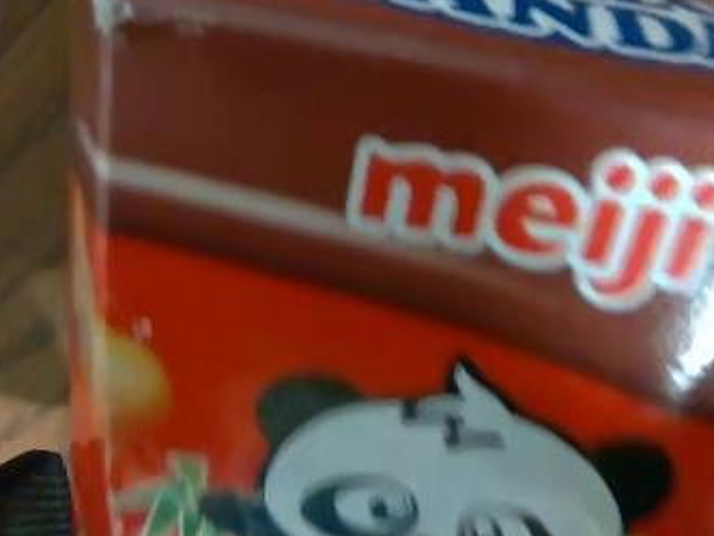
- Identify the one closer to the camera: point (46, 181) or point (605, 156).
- Point (605, 156)
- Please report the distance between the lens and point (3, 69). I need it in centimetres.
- ~8.6 centimeters
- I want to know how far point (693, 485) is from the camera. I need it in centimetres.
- ~5.3 centimeters
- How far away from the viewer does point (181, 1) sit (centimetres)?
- ~4.0 centimeters
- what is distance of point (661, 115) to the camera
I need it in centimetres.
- ~4.0 centimeters
